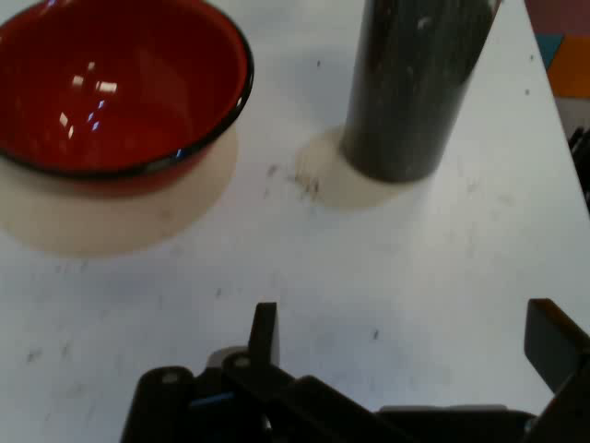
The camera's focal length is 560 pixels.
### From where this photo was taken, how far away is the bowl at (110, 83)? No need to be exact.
The depth of the bowl at (110, 83) is 38 centimetres.

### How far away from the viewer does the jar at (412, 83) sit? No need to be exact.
In this image, the depth of the jar at (412, 83) is roughly 28 centimetres.

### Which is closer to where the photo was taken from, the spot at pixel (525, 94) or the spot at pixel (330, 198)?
Between the spot at pixel (525, 94) and the spot at pixel (330, 198), the lens is nearest to the spot at pixel (330, 198).

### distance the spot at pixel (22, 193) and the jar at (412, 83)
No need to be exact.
A straight line from the spot at pixel (22, 193) to the jar at (412, 83) would be 23 centimetres long.

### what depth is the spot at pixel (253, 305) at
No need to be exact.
Measured from the camera, the spot at pixel (253, 305) is 30 centimetres away.

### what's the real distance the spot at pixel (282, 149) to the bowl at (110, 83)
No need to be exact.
Measured point to point, the spot at pixel (282, 149) and the bowl at (110, 83) are 12 centimetres apart.

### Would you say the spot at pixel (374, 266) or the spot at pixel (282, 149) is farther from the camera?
In this photo, of the spot at pixel (374, 266) and the spot at pixel (282, 149), the more distant one is the spot at pixel (282, 149).

